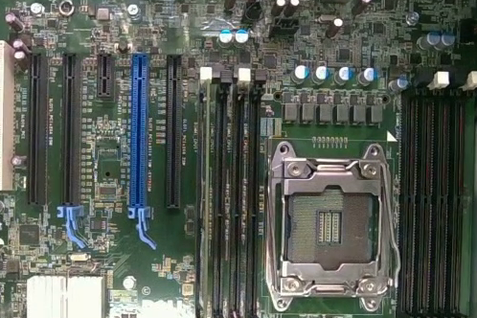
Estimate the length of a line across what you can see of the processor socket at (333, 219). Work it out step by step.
Real span ~ 8.3 cm
Edge pixels: (333, 159), (333, 296)
Span in the image = 296 - 159 = 137 px
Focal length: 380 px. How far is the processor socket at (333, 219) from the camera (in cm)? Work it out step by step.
Depth = focal length * real span / span in the image = 380 * 8.3 / 137 = 23.0 cm
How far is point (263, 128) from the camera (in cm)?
23.1
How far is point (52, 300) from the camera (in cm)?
22.2
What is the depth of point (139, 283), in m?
0.231
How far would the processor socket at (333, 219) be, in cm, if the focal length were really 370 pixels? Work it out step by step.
Depth = focal length * real span / span in the image = 370 * 8.3 / 137 = 22.4 cm
